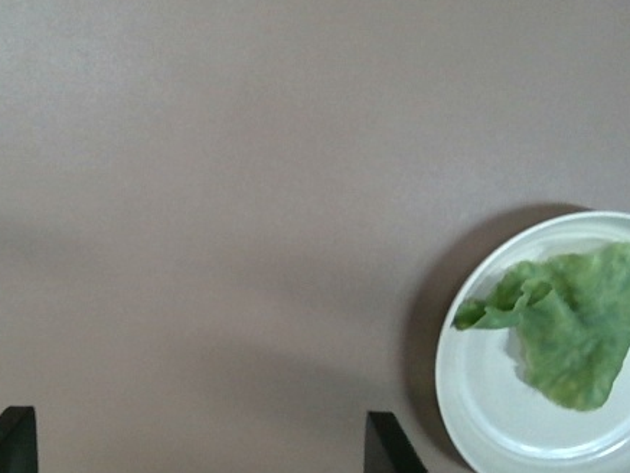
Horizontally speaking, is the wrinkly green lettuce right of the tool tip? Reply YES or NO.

YES

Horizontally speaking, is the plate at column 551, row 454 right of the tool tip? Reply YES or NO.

YES

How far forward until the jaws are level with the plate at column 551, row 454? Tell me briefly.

About 206 millimeters along the axis.

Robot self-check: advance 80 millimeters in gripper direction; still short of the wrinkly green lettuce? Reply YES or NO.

YES

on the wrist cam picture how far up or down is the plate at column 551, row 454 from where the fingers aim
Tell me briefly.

Just 112 millimeters down.

